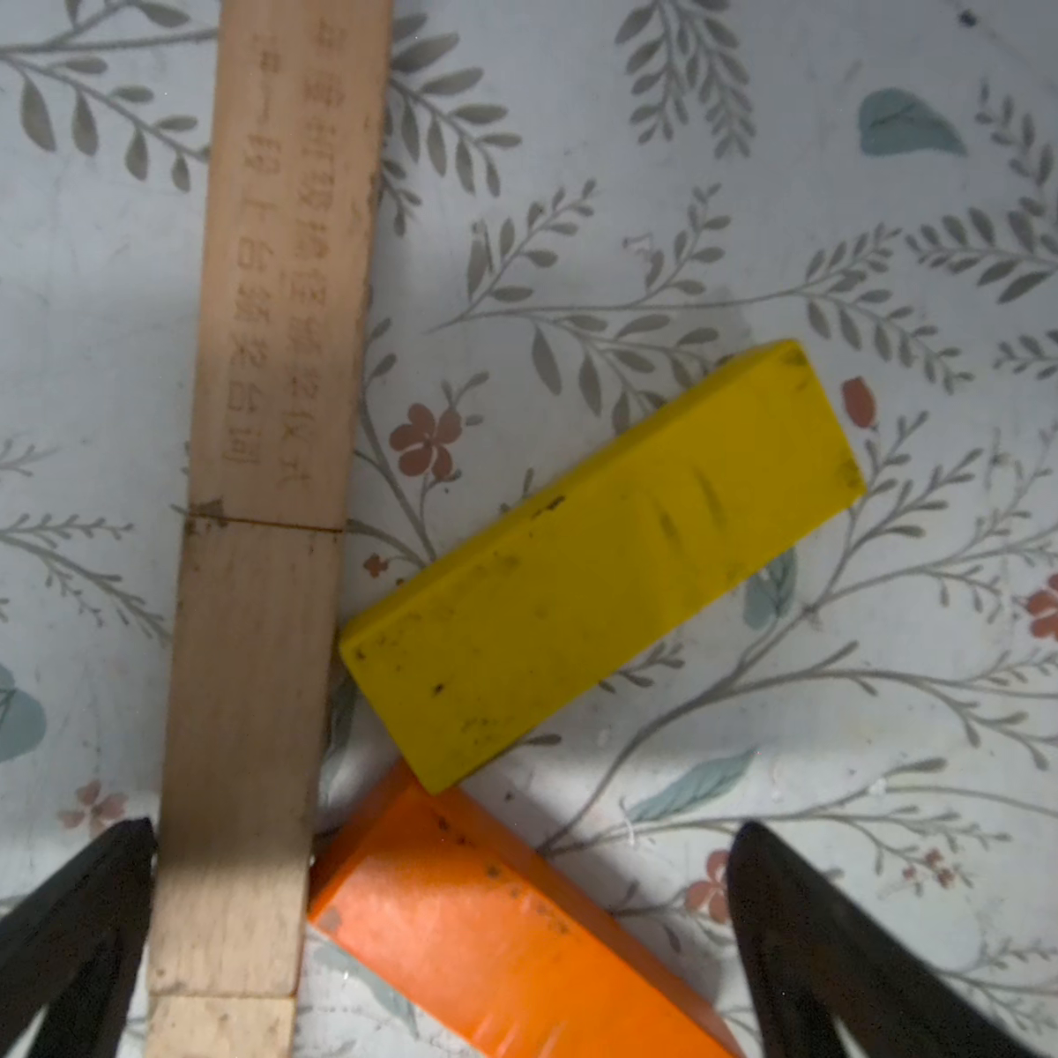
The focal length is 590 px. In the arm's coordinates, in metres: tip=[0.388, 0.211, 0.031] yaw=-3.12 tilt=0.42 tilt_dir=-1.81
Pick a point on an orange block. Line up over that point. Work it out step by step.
Orange block: pixel (495, 934)
Spot straight below the gripper: (445, 833)
Gap right in the picture ≈ 0.010 m
Gap up in the picture ≈ -0.019 m
Picture right, in the arm's axes = (cos(yaw), sin(yaw)) = (cos(-3.12), sin(-3.12)) = (-1.000, -0.022)
Picture up, in the arm's axes = (-sin(yaw), cos(yaw)) = (0.022, -1.000)
Move = gap right × picture right + gap up × picture up = 0.010 × (-1.000, -0.022) + (-0.019) × (0.022, -1.000) = (-0.010, 0.019) m
Target = tip + move = (0.388, 0.211) + (-0.010, 0.019) = (0.378, 0.230) m
Length of the move = √((-0.010)² + 0.019²) = 0.021 m
Lined up to begin with (within 0.02 m)? 0.021 ≥ 0.02, so no
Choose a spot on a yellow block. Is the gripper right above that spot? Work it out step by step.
Yellow block: pixel (606, 559)
Spot straight below the gripper: (445, 833)
Gap right in the picture ≈ 0.027 m
Gap up in the picture ≈ 0.043 m
Picture right, in the arm's axes = (cos(yaw), sin(yaw)) = (cos(-3.12), sin(-3.12)) = (-1.000, -0.022)
Picture up, in the arm's axes = (-sin(yaw), cos(yaw)) = (0.022, -1.000)
Move = gap right × picture right + gap up × picture up = 0.027 × (-1.000, -0.022) + 0.043 × (0.022, -1.000) = (-0.026, -0.044) m
Target = tip + move = (0.388, 0.211) + (-0.026, -0.044) = (0.362, 0.167) m
Length of the move = √((-0.026)² + (-0.044)²) = 0.051 m
Lined up (within 0.02 m)? 0.051 ≥ 0.02, so no
